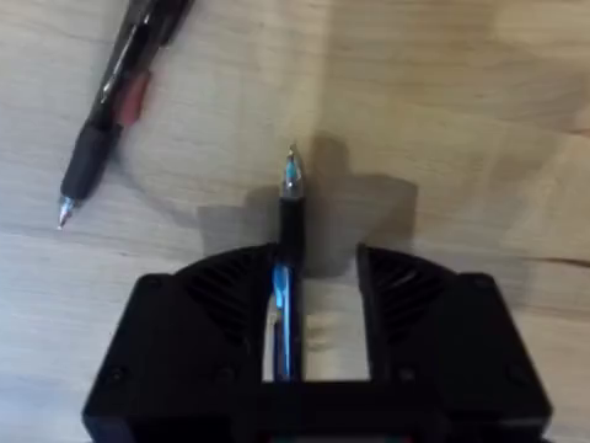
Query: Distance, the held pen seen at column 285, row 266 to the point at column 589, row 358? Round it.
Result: 18 cm
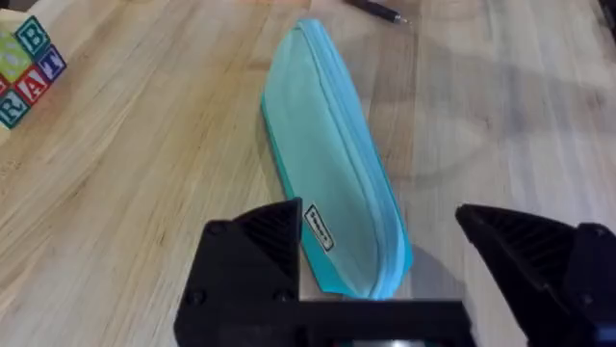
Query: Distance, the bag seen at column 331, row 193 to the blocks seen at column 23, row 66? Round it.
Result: 31 cm
